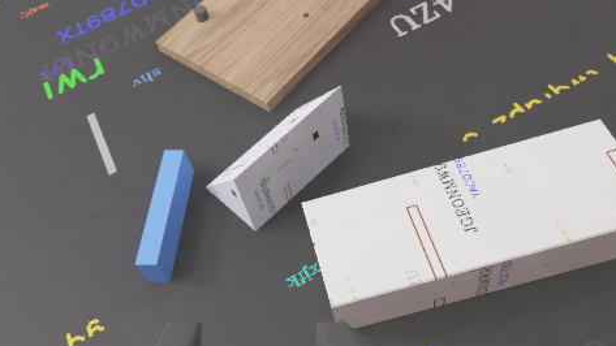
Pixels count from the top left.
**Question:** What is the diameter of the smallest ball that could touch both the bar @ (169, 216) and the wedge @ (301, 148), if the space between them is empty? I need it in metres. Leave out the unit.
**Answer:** 0.009

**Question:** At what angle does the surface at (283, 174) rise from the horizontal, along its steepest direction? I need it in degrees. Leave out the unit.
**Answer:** 90

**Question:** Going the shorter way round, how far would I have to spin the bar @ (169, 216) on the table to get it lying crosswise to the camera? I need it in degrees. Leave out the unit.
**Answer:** 86

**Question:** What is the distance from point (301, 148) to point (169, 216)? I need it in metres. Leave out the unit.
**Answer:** 0.080

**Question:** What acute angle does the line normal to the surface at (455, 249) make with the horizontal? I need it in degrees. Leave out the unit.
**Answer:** 90

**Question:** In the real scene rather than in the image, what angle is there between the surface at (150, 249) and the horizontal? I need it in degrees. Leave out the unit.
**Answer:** 0

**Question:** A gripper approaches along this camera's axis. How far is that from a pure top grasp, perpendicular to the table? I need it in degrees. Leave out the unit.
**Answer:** 35

